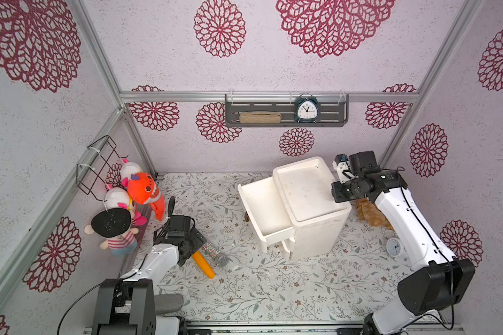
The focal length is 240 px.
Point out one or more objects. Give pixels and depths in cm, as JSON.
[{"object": "pink white plush doll", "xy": [119, 198], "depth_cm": 87.4}, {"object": "black wire basket", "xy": [93, 177], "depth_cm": 77.3}, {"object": "black haired plush doll", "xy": [113, 224], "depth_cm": 77.7}, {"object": "green alarm clock", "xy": [307, 109], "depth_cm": 91.5}, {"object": "red orange plush fish", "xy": [143, 189], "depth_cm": 91.1}]
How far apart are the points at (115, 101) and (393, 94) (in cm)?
110.7
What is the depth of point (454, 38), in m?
0.782
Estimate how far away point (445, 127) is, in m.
0.860
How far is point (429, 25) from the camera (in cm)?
78.3
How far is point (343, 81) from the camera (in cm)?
92.1
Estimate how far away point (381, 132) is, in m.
1.108
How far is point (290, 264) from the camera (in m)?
0.925
